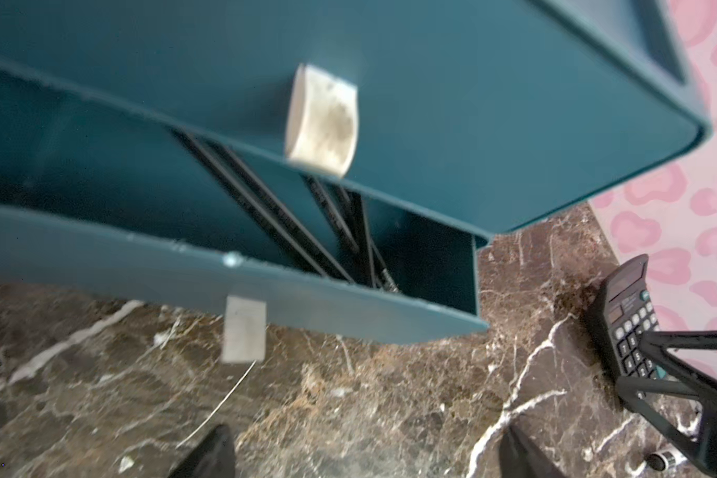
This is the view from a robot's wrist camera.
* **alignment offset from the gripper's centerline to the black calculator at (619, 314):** right: 28.9 centimetres, then down: 15.7 centimetres
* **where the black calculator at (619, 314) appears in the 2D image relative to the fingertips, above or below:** above
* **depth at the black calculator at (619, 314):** 39.9 centimetres
